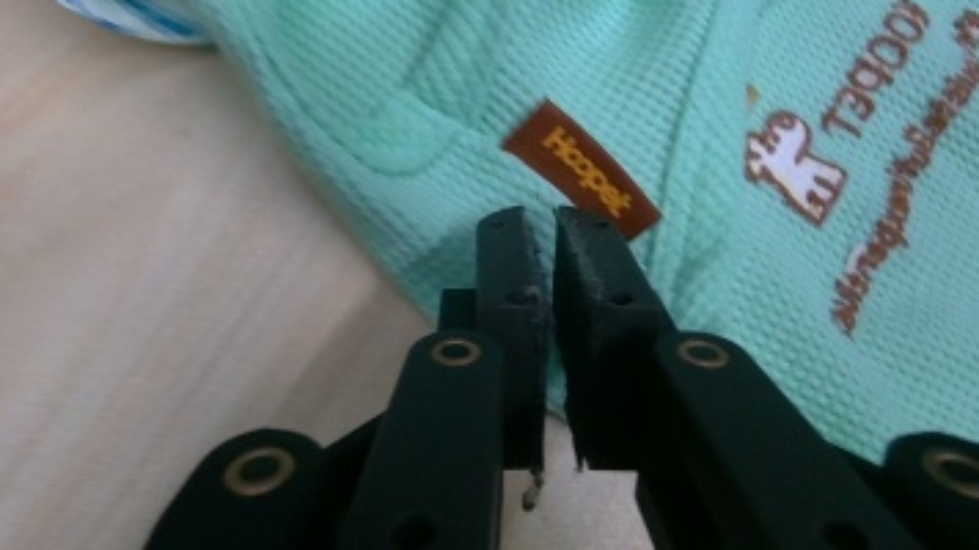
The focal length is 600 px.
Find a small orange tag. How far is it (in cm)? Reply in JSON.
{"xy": [556, 147], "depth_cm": 10.2}
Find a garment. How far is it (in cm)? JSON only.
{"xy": [798, 45], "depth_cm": 12.8}
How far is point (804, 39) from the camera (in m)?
0.129
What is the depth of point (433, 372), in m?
0.065
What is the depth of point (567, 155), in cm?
10.2
